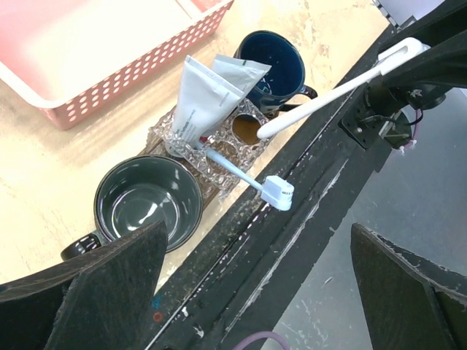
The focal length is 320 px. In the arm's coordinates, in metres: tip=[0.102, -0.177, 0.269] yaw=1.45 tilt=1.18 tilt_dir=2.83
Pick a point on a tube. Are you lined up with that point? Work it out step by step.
Tube: pixel (210, 98)
Going straight down, the gripper lands at: (173, 255)
Error right in the image ≈ -0.008 m (as if seen from straight overhead; perspective puts the point's pixel right of the landing spot)
Error up in the image ≈ 0.114 m
Image right, in the arm's axes = (cos(yaw), sin(yaw)) = (cos(1.45), sin(1.45)) = (0.121, 0.993)
Image up, in the arm's axes = (-sin(yaw), cos(yaw)) = (-0.993, 0.121)
Move = error right · image right + error up · image up = -0.008 · (0.121, 0.993) + 0.114 · (-0.993, 0.121) = (-0.114, 0.006) m
Target = tip + move = (0.102, -0.177) + (-0.114, 0.006) = (-0.012, -0.171) m
Distance to move = √((-0.114)² + 0.006²) = 0.114 m
Lined up (within 0.02 m)? 0.114 ≥ 0.02, so no
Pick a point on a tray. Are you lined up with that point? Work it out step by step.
Tray: pixel (70, 50)
Going straight down, the gripper lands at: (173, 255)
Error right in the image ≈ -0.146 m
Error up in the image ≈ 0.241 m
Image right, in the arm's axes = (cos(yaw), sin(yaw)) = (cos(1.45), sin(1.45)) = (0.121, 0.993)
Image up, in the arm's axes = (-sin(yaw), cos(yaw)) = (-0.993, 0.121)
Move = error right · image right + error up · image up = -0.146 · (0.121, 0.993) + 0.241 · (-0.993, 0.121) = (-0.257, -0.116) m
Target = tip + move = (0.102, -0.177) + (-0.257, -0.116) = (-0.155, -0.293) m
Distance to move = √((-0.257)² + (-0.116)²) = 0.282 m
Lined up (within 0.02 m)? 0.282 ≥ 0.02, so no
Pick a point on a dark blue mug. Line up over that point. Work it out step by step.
Dark blue mug: pixel (265, 47)
Going straight down, the gripper lands at: (173, 255)
Error right in the image ≈ 0.077 m
Error up in the image ≈ 0.255 m
Image right, in the arm's axes = (cos(yaw), sin(yaw)) = (cos(1.45), sin(1.45)) = (0.121, 0.993)
Image up, in the arm's axes = (-sin(yaw), cos(yaw)) = (-0.993, 0.121)
Move = error right · image right + error up · image up = 0.077 · (0.121, 0.993) + 0.255 · (-0.993, 0.121) = (-0.244, 0.107) m
Target = tip + move = (0.102, -0.177) + (-0.244, 0.107) = (-0.142, -0.070) m
Distance to move = √((-0.244)² + 0.107²) = 0.266 m
Lined up before the move (within 0.02 m)? 0.266 ≥ 0.02, so no
